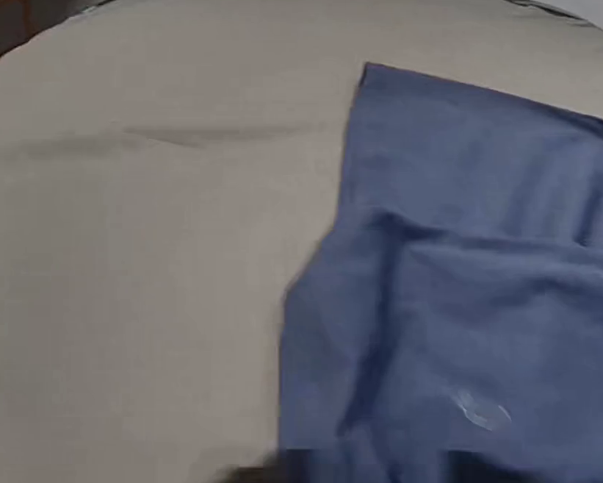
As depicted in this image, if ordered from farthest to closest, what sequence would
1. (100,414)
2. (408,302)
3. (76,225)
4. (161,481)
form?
(76,225)
(408,302)
(100,414)
(161,481)

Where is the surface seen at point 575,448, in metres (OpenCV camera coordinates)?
(0.111, 0.086, 0.132)

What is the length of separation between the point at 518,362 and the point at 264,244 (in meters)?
0.15

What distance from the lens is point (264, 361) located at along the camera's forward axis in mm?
180

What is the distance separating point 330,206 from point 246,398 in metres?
0.13

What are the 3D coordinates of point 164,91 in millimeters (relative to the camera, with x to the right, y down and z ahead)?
(-142, -151, 398)

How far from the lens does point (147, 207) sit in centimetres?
26.1

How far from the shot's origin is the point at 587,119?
1.160 ft

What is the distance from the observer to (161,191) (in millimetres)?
273

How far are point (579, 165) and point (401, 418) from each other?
0.926 ft

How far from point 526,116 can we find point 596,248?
0.20 meters

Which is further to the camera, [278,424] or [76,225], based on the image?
[76,225]

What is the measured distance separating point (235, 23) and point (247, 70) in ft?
0.73

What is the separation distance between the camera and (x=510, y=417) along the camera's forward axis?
14.4 centimetres

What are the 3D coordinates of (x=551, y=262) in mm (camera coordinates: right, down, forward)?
(134, 9, 197)

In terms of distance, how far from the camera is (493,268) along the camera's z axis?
0.20 meters

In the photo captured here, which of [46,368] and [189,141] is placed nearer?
[46,368]

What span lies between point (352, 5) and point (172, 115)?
0.52 meters

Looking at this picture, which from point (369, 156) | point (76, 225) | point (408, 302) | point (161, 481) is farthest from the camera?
point (369, 156)

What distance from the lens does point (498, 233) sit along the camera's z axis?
0.743 ft

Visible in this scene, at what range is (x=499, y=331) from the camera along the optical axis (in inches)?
6.96

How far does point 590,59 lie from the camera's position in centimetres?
59.7

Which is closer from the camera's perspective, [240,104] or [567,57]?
[240,104]
